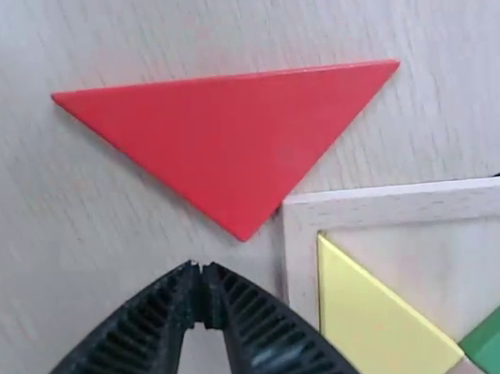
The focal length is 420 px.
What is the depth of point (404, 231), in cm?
13.4
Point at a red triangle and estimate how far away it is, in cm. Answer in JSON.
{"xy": [231, 141], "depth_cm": 12.3}
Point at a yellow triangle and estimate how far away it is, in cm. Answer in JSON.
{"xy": [377, 327], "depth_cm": 14.2}
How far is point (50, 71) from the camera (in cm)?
12.3
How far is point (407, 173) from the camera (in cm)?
13.3
